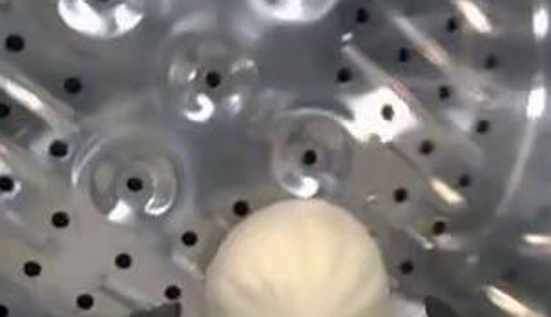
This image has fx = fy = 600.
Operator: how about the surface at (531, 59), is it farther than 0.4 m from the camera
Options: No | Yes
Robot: No
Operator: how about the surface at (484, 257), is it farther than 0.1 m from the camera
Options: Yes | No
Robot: Yes
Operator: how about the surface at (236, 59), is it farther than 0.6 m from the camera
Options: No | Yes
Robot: No
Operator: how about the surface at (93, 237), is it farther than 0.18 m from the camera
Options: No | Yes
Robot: Yes
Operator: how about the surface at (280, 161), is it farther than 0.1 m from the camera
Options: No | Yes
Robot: Yes
